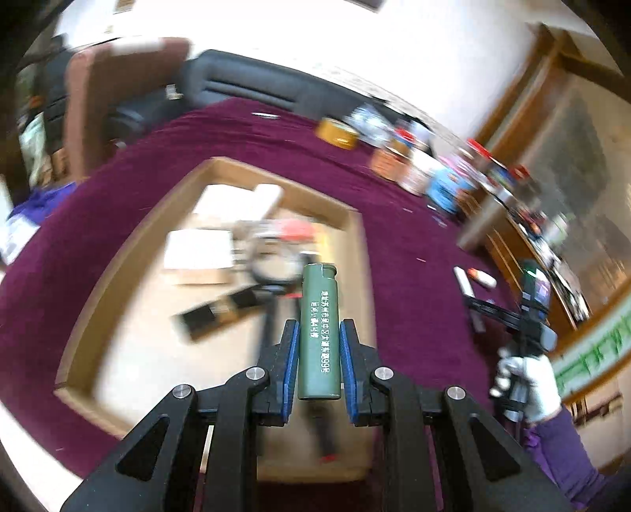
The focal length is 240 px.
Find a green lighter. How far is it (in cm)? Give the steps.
Position in the image: (319, 332)
Endpoints: (300, 331), (339, 331)
Span in the image = 339 - 300 = 39 px
Physical span ≈ 1.9 cm
Distance = focal length × physical span / span in the image = 240 × 1.9 / 39 = 11.7 cm
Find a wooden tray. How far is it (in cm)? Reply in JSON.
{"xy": [118, 271], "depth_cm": 13.2}
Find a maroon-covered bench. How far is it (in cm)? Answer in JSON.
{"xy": [402, 252], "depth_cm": 37.1}
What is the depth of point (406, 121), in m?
1.400
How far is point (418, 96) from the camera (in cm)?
133.0
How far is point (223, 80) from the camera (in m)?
1.069
